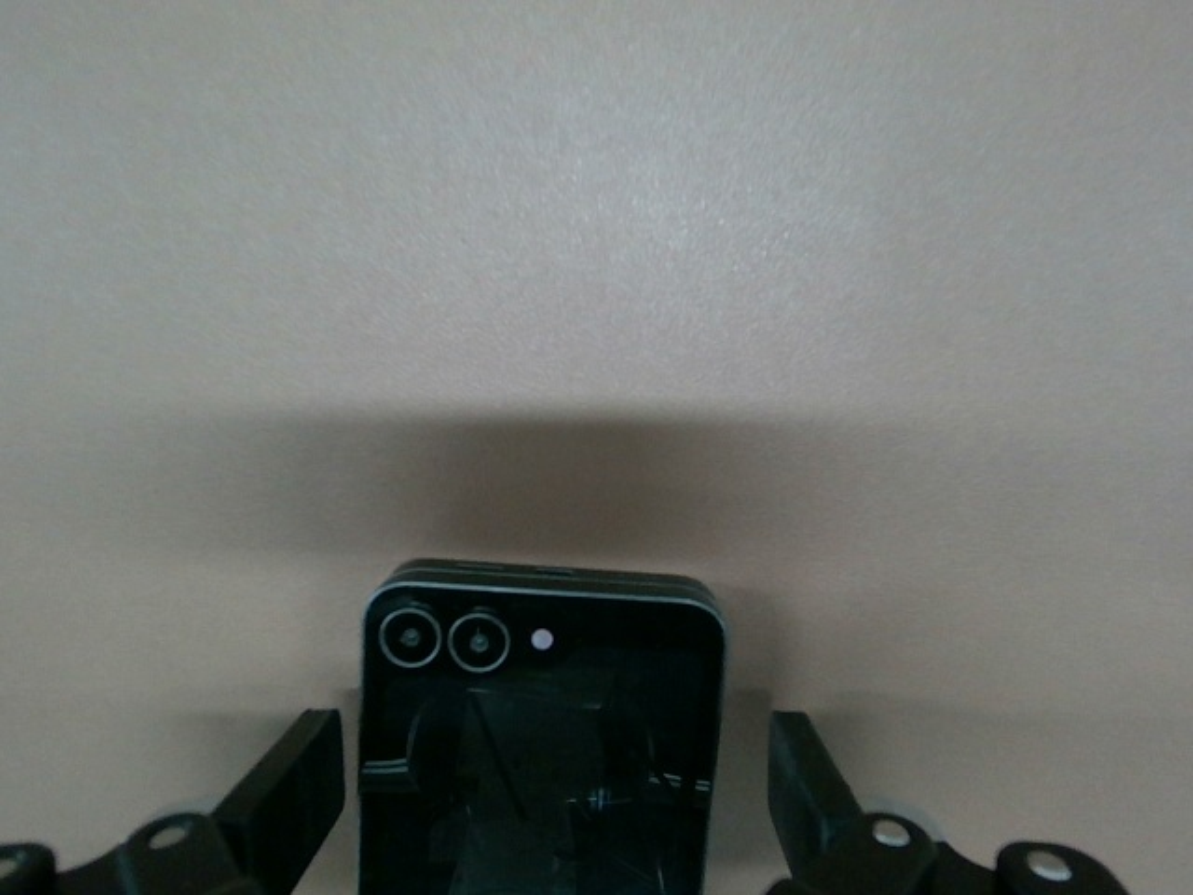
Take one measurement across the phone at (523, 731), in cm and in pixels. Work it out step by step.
Physical span ≈ 6.6 cm
Endpoints: (360, 725), (715, 739)
Span in the image = √((715 - 360)² + (739 - 725)²) = 355 px
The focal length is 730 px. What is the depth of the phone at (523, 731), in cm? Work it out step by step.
Distance from the camera = focal length × physical span / span in the image = 730 × 6.6 / 355 = 13.6 cm
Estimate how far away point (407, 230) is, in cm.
13.9
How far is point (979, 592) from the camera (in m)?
0.152
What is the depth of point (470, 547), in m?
0.149
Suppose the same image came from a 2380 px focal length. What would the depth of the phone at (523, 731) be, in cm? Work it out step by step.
Distance from the camera = focal length × physical span / span in the image = 2380 × 6.6 / 355 = 44.2 cm
